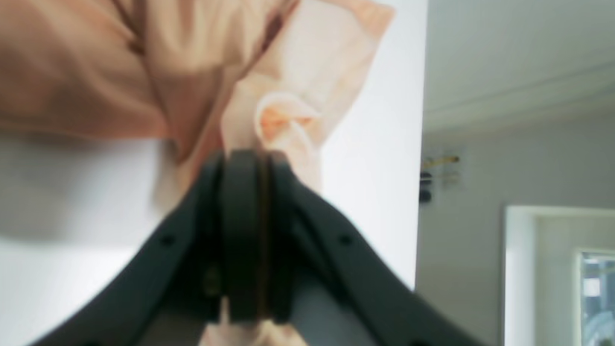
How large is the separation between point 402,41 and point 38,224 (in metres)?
0.474

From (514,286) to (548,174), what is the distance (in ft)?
1.210

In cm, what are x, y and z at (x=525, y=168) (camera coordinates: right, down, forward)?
(65.3, -1.0, 133.4)

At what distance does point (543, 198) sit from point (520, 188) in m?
0.071

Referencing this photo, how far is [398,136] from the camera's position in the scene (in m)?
0.525

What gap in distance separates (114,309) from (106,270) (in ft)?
0.797

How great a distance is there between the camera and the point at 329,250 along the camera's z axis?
0.081 m

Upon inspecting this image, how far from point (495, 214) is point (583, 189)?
24.4 cm

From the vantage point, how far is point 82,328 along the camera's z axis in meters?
0.057

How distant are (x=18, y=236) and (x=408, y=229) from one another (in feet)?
1.360

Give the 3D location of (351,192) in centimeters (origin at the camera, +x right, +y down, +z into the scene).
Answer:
(4.4, 2.1, 44.4)

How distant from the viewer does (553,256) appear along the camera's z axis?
136.7cm

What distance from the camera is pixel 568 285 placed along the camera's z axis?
52.73 inches

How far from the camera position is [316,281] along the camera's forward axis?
0.269ft

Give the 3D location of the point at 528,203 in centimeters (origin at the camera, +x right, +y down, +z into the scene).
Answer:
(66.0, 9.8, 132.3)

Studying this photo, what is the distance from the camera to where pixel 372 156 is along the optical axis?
481mm

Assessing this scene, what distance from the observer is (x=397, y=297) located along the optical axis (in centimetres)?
7.0

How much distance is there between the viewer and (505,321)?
1332mm
